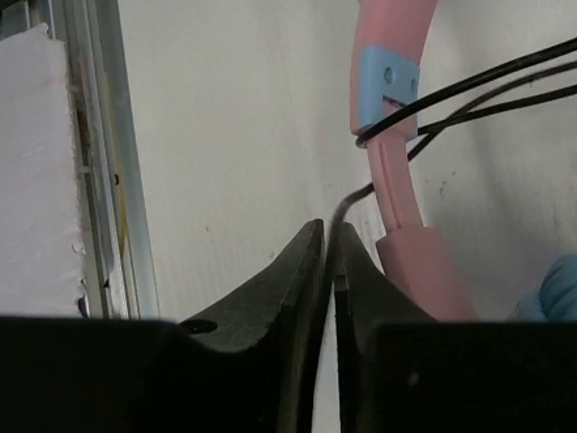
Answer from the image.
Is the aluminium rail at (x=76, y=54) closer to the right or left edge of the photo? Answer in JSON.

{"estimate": "left"}

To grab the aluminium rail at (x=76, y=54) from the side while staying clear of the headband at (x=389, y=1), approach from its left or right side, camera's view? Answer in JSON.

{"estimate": "left"}

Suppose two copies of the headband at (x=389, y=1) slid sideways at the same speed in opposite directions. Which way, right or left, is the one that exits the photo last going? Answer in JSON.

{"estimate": "left"}

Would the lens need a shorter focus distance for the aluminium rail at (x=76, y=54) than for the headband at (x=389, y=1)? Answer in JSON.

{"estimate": "no"}

